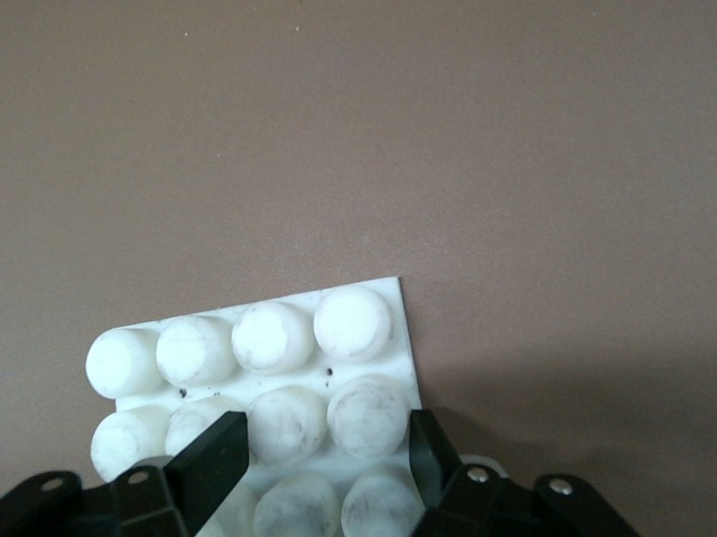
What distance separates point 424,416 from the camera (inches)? 5.7 inches.
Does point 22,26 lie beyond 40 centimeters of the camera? Nope.
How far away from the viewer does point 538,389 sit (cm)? 15.1 centimeters.
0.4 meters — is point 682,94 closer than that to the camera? Yep.
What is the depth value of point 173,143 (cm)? 20.3 centimeters.
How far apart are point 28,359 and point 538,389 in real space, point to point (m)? 0.229 meters.
